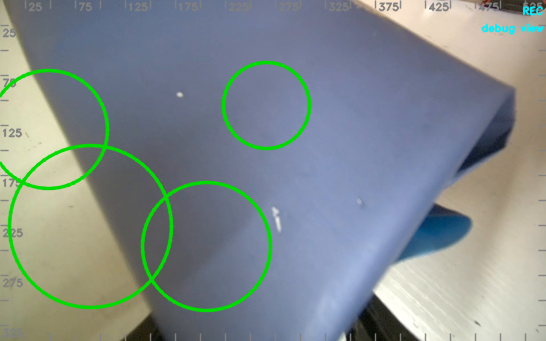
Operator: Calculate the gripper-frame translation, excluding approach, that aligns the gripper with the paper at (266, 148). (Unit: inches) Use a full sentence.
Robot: Lining up the fingers on the paper at (266, 148) means moving them 0.0 inches to the left and 2.7 inches up.
